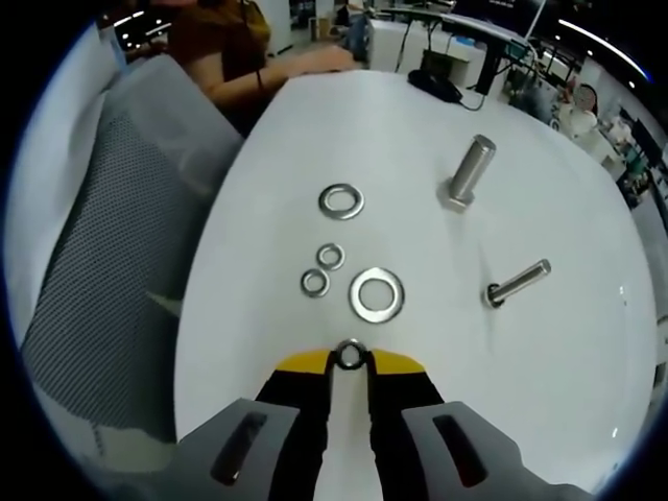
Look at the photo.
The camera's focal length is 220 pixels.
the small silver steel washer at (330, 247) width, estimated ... 1.9 centimeters
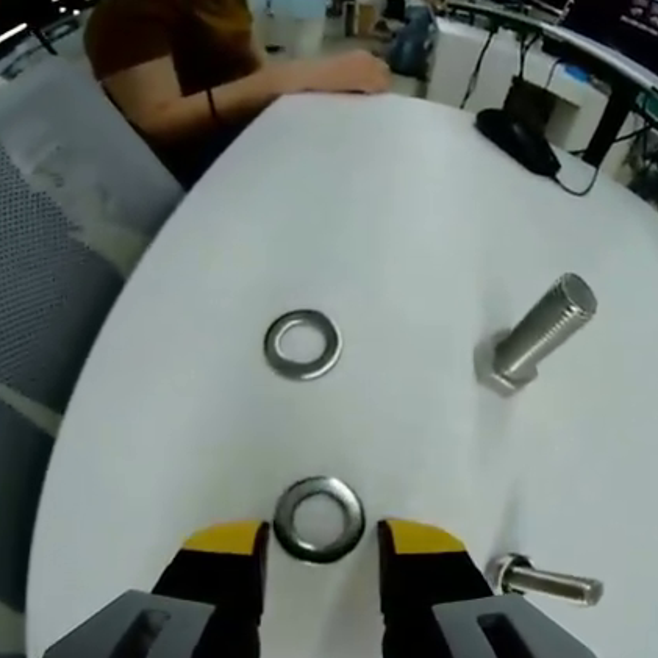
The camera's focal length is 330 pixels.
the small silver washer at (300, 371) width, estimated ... 3.6 centimeters
